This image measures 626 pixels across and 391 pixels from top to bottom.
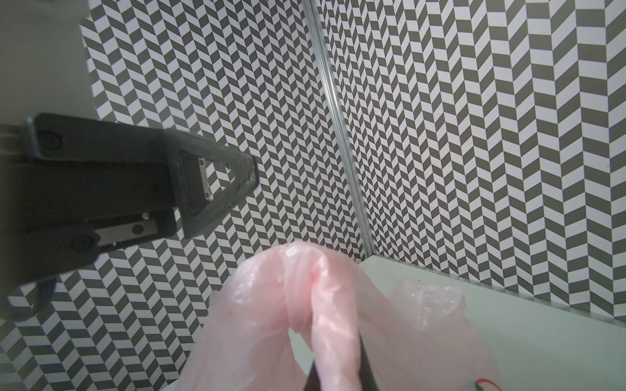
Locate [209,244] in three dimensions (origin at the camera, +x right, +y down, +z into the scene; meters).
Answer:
(-0.311, 0.100, 0.556)

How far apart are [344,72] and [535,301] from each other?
2.251ft

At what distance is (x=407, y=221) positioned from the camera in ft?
2.119

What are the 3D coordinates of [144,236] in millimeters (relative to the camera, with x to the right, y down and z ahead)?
(-118, 20, 137)

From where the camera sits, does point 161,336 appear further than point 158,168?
Yes

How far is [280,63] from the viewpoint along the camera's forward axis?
640mm

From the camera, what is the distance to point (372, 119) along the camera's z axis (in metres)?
0.629

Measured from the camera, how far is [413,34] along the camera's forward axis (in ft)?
1.498

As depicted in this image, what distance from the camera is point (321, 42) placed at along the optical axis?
0.680 m

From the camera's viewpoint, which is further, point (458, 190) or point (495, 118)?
point (458, 190)

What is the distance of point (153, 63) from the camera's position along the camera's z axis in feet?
1.627

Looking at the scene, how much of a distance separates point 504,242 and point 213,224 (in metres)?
0.530

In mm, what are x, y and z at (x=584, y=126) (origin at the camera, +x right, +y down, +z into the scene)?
(359, -103, 309)

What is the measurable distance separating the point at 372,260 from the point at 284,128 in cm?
48.6

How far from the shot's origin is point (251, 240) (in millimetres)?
607

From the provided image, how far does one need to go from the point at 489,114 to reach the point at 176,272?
738 mm

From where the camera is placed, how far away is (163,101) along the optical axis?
0.510 meters

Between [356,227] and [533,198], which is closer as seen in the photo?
[533,198]

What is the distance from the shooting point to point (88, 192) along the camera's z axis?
4.34 inches

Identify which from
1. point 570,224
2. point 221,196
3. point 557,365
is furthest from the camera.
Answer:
point 570,224

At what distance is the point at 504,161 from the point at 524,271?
209mm

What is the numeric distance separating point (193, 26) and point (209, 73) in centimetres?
10.0

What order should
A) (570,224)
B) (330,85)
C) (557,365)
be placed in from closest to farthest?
(557,365) < (570,224) < (330,85)
